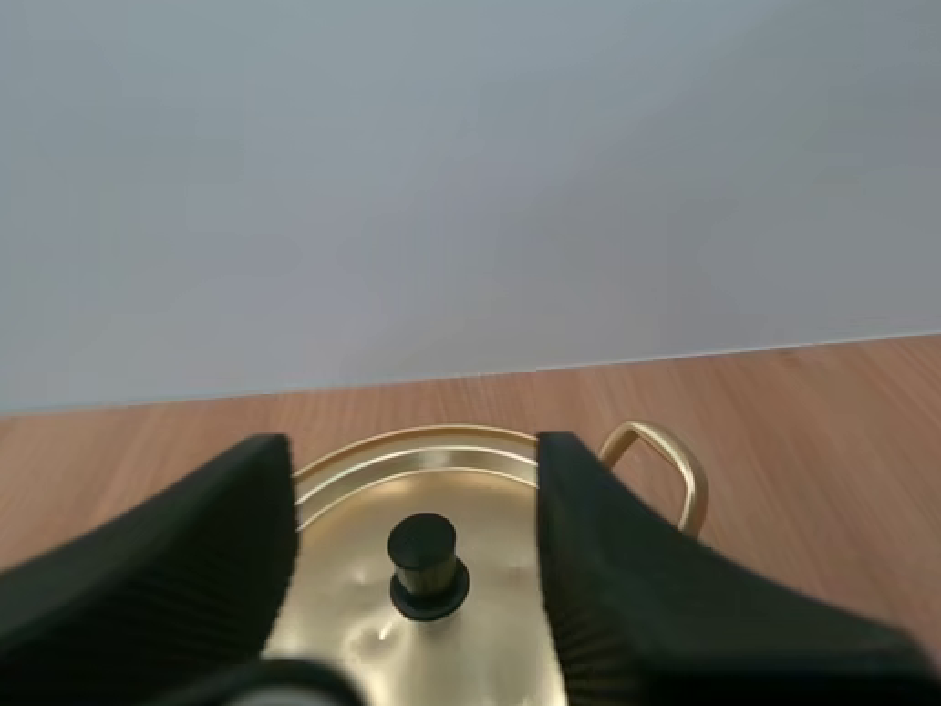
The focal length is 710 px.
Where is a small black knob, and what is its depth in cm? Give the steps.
Position in the image: (431, 581)
Endpoints: (424, 513), (432, 618)
Size in the image = √((432 − 424)² + (618 − 513)²) = 105 px
Actual size ≈ 3.3 cm
Distance from the camera = focal length × actual size ÷ size in the image = 710 × 3.3 ÷ 105 = 22.3 cm
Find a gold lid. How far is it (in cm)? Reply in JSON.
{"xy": [480, 663], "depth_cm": 21.4}
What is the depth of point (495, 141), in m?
0.377
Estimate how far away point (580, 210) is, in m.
0.401
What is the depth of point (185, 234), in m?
0.397
